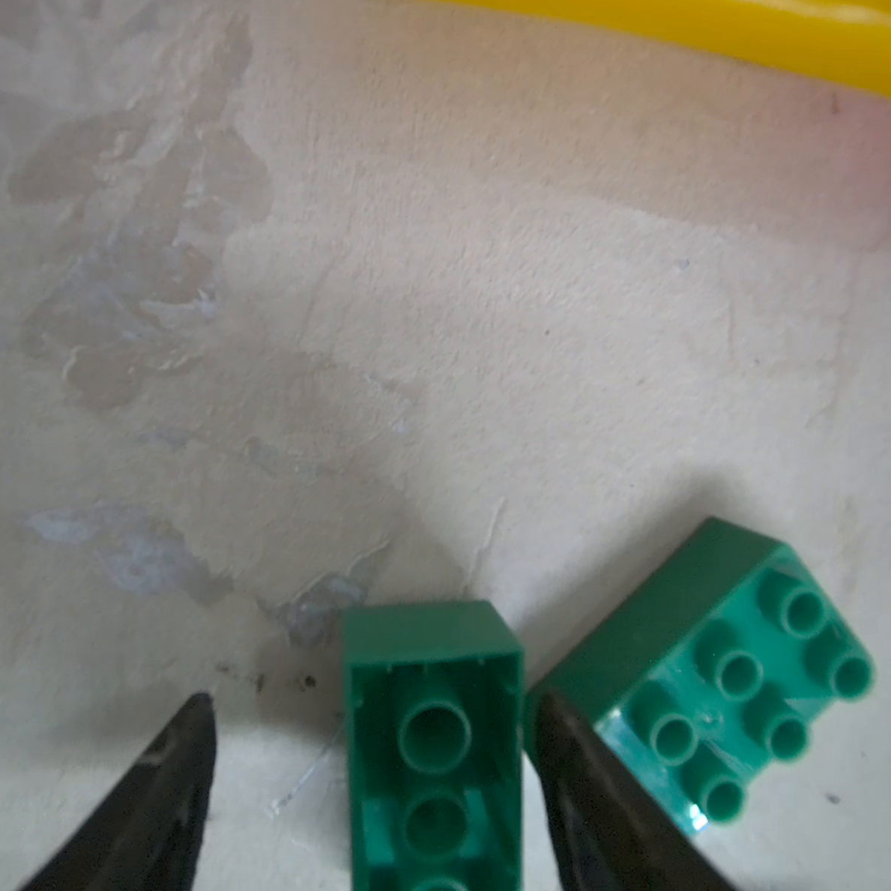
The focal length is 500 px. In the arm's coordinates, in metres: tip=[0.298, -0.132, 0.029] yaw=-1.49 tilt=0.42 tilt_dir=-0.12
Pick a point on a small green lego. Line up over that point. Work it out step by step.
Small green lego: at (434, 739)
Going straight down, the gripper lands at: (370, 716)
Offset right in the image ~ 0.012 m
Offset up in the image ~ -0.003 m
Image right, in the arm's axes = (cos(yaw), sin(yaw)) = (cos(-1.49), sin(-1.49)) = (0.081, -0.997)
Image up, in the arm's axes = (-sin(yaw), cos(yaw)) = (0.997, 0.081)
Move = offset right * image right + offset up * image up = 0.012 * (0.081, -0.997) + (-0.003) * (0.997, 0.081) = (-0.002, -0.012) m
Target = tip + move = (0.298, -0.132) + (-0.002, -0.012) = (0.296, -0.144) m
Distance to move = sqrt((-0.002)**2 + (-0.012)**2) = 0.012 m
Lined up before the move (within 0.02 m)? 0.012 < 0.02, so yes
